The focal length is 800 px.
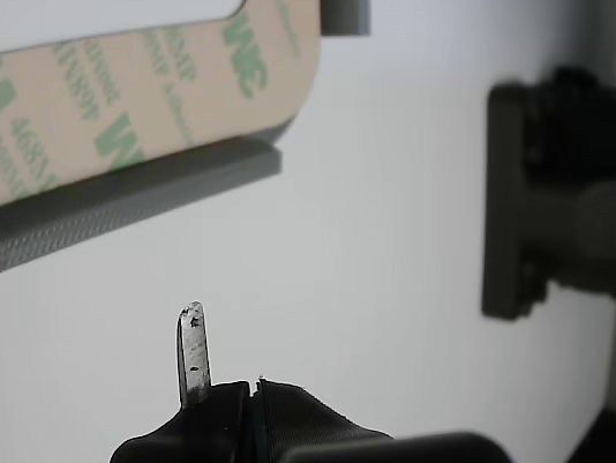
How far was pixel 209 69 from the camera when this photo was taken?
8.12 inches

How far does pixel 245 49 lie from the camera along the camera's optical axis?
216 millimetres

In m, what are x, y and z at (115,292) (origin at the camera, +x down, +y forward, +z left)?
(0.017, 0.222, 0.055)

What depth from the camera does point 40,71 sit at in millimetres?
162

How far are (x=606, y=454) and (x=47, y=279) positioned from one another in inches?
37.21

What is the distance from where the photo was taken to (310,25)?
0.238m

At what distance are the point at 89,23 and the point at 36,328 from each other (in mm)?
81

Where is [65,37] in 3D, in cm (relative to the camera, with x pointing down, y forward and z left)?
(-4.4, 16.6, 5.5)

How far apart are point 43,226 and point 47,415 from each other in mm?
74

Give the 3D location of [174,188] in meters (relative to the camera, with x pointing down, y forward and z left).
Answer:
(-0.010, 0.185, 0.031)

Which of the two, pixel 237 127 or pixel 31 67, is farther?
pixel 237 127

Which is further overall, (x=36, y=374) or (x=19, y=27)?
(x=36, y=374)

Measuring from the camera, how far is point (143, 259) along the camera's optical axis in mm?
231

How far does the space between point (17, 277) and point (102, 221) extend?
0.138 ft

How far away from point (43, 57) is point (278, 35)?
8.4 centimetres

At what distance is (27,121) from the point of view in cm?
16.1

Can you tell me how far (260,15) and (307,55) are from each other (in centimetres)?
2.5

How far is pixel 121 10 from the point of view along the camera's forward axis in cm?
17.9

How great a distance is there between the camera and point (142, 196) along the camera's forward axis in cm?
17.7

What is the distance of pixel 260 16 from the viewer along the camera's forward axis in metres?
0.220

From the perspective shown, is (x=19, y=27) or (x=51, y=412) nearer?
(x=19, y=27)
